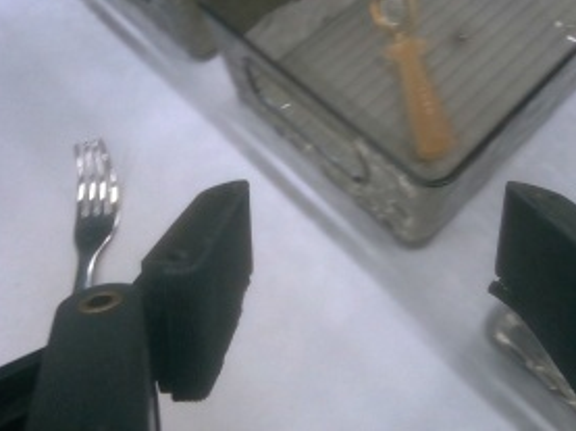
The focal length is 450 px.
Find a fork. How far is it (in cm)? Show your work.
Pixel: (96, 180)
Edges: (77, 215), (117, 215)
Size in the image = 117 - 77 = 40 px
Physical size ~ 2.4 cm
Depth = focal length * physical size / size in the image = 450 * 2.4 / 40 = 27.0 cm
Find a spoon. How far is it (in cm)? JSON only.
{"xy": [394, 1], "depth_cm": 30.8}
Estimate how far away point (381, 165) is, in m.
0.178
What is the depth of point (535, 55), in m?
0.281
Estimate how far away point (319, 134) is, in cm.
20.9
